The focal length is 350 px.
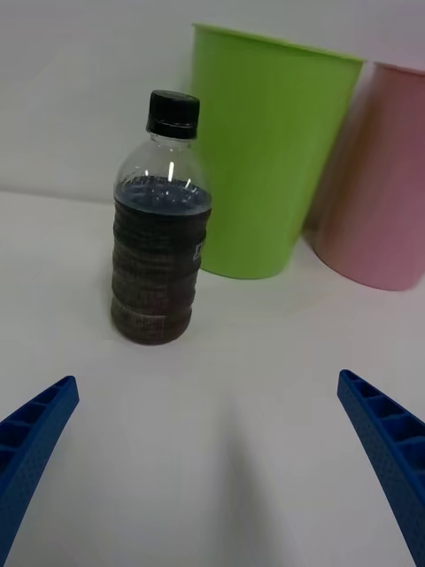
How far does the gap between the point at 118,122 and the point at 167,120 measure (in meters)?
0.275

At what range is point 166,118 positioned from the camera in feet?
0.661

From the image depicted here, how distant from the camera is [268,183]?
1.074 ft

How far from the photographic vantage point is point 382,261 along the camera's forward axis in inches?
16.12

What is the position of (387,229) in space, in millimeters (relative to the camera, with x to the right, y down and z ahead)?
(198, -63, 390)

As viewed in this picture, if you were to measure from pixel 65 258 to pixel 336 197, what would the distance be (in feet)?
1.086

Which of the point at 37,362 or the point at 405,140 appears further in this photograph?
the point at 405,140

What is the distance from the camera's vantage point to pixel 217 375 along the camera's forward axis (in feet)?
0.878

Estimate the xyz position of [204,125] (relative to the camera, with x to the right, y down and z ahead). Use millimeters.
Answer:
(-6, -146, 317)

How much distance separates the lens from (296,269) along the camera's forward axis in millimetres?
438

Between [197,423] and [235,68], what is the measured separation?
0.271 metres

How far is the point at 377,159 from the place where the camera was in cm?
37.1

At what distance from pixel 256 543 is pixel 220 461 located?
0.150 feet

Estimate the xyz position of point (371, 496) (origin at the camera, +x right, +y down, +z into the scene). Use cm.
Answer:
(9.5, 12.6, 20.5)

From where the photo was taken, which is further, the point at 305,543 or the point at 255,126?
the point at 255,126

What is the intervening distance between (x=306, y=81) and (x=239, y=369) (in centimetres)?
23.5

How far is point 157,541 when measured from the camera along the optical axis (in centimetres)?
16.8

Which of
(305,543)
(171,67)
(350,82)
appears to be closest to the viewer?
(305,543)

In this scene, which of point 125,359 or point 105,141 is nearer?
point 125,359

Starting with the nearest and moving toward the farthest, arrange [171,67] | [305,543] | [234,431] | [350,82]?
1. [305,543]
2. [234,431]
3. [350,82]
4. [171,67]

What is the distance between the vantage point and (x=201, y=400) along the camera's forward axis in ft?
0.803

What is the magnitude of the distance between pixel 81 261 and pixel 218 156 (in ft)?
0.591

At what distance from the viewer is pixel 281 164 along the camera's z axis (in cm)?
31.6
